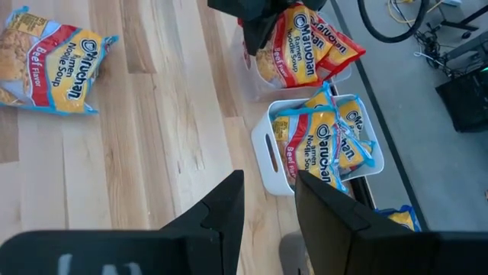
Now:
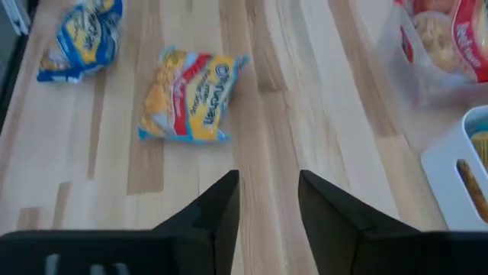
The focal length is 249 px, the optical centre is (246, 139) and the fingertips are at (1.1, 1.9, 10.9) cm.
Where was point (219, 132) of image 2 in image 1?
[86, 105]
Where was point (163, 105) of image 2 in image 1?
[16, 73]
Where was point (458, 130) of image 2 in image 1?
[266, 115]
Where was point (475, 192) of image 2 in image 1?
[272, 154]
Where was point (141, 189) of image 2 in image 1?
out of view
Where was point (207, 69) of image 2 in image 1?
[71, 42]
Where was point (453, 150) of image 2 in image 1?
[264, 128]
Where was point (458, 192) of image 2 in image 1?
[266, 155]
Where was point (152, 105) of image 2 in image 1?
[2, 71]
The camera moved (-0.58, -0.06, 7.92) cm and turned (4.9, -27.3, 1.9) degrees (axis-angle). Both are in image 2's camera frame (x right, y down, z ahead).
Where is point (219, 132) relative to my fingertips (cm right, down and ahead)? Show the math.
In image 1: (86, 105)
Lens distortion: small
With the camera's turn undone = (86, 105) rotated by (-4.9, 27.3, -1.9) degrees = (222, 133)
Disparity in x = 222 - 219 = 3 px, too small to triangulate
Depth by eye ≈ 28.7 cm
Right of the camera = (x - centre x) · depth / focal length = (219 - 246) · 28.7 / 249 = -3.1 cm
Down from the camera = (y - centre y) · depth / focal length = (132 - 139) · 28.7 / 249 = -0.8 cm
From the fingertips = (right, down, depth) - fingertips = (-3.1, -0.8, 28.7) - (1.1, 1.9, 10.9) = (-4.2, -2.7, 17.8) cm
Would closing now pinch that exact spot? no
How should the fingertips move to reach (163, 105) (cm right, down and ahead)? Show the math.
In image 1: (16, 73)
Lens distortion: small, but the shift is too small to rely on once the turn is undone
Depth by eye ≈ 30.0 cm
Right of the camera = (x - centre x) · depth / focal length = (163 - 246) · 30.0 / 249 = -10.0 cm
Down from the camera = (y - centre y) · depth / focal length = (105 - 139) · 30.0 / 249 = -4.1 cm
From the fingertips = (right, down, depth) - fingertips = (-10.0, -4.1, 30.0) - (1.1, 1.9, 10.9) = (-11.1, -6.0, 19.1) cm
Would closing now pinch that exact spot? no
